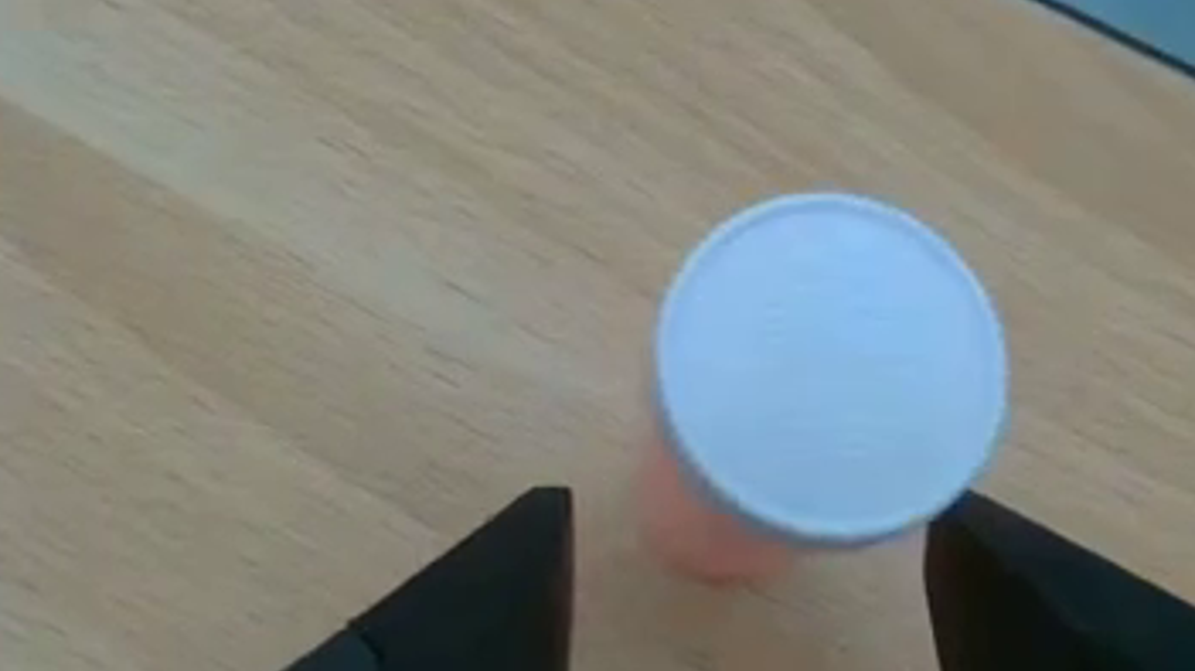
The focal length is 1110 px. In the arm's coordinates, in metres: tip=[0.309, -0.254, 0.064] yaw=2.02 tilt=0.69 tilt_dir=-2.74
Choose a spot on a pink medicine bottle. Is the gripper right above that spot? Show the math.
Pink medicine bottle: pixel (825, 379)
Spot straight below the gripper: (764, 556)
Error right in the image ≈ 0.000 m
Error up in the image ≈ 0.008 m
Image right, in the arm's axes = (cos(yaw), sin(yaw)) = (cos(2.02), sin(2.02)) = (-0.434, 0.901)
Image up, in the arm's axes = (-sin(yaw), cos(yaw)) = (-0.901, -0.434)
Move = error right × image right + error up × image up = 0.000 × (-0.434, 0.901) + 0.008 × (-0.901, -0.434) = (-0.007, -0.003) m
New position = tip + move = (0.309, -0.254) + (-0.007, -0.003) = (0.302, -0.257) m
Distance to move = √((-0.007)² + (-0.003)²) = 0.008 m
Lined up (within 0.02 m)? 0.008 < 0.02, so yes
